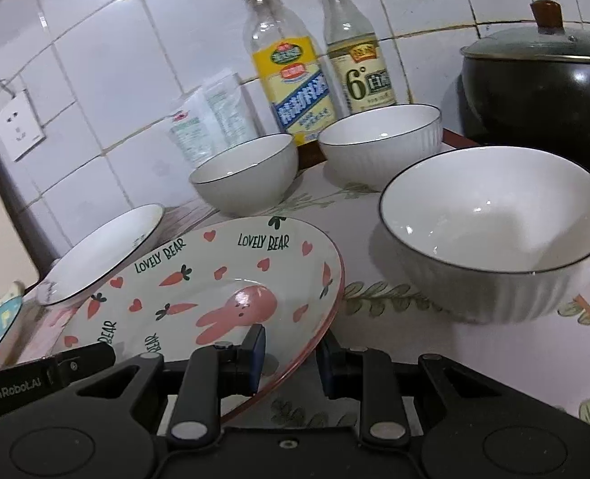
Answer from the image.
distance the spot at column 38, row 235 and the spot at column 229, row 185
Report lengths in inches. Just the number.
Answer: 17.5
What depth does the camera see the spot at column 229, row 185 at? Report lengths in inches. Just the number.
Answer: 12.4
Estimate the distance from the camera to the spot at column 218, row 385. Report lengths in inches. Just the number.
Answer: 2.9
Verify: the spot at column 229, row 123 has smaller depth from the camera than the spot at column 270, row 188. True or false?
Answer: false
